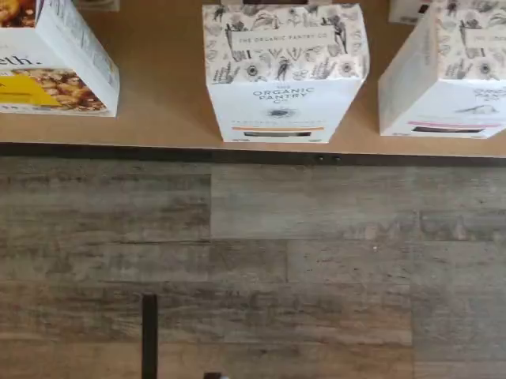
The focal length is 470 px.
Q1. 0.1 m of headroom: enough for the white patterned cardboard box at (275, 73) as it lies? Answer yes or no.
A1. no

